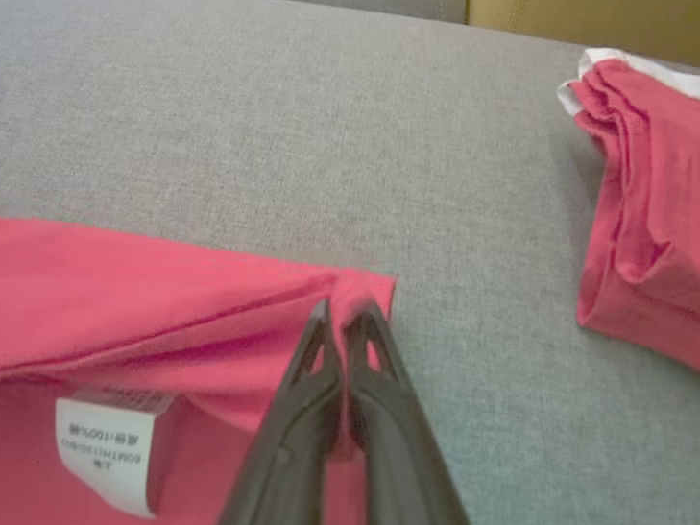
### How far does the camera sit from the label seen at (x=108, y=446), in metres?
0.116 m, roughly.

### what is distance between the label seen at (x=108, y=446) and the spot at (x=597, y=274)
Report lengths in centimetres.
Just about 17.2 cm.

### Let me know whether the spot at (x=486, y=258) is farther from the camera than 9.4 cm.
yes

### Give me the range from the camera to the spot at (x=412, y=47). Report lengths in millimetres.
Roughly 313 mm from the viewpoint.

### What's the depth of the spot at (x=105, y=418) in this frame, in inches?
Estimated at 4.5 in.

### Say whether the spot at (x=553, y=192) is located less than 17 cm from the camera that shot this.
no

